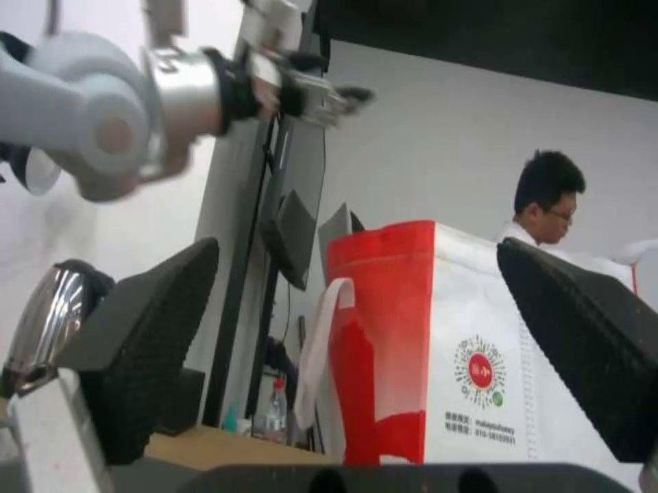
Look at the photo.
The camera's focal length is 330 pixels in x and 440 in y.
Which is farther away in this picture, point column 434, row 450 or point column 20, row 229?
point column 20, row 229
I want to know how far point column 282, row 365 is from the camera. Answer in cm.
around 182.4 cm
Find the distance between point column 468, row 305 and the camera. Answer in cm.
around 31.2 cm
Taking point column 285, row 193 as the reference, how far behind it is point column 419, row 81 in depth (cm)?
around 228.8 cm
Point column 225, row 273 is how far from the camera (cm)?
around 119.2 cm
I need the actual distance from point column 419, row 81 to point column 285, row 193, not the on-screen one. Answer in cm.
around 272.9 cm
